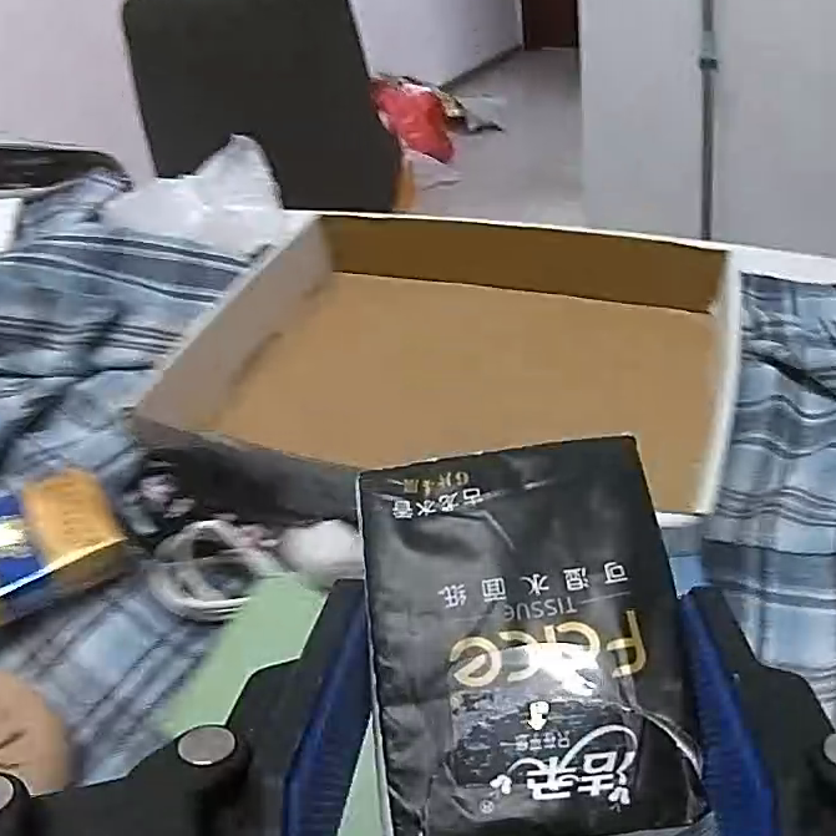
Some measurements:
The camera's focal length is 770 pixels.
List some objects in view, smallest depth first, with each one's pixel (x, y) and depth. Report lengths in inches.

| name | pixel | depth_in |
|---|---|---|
| open cardboard box | [358, 342] | 15.6 |
| clear plastic bag | [232, 203] | 19.4 |
| red plastic bag | [414, 111] | 96.3 |

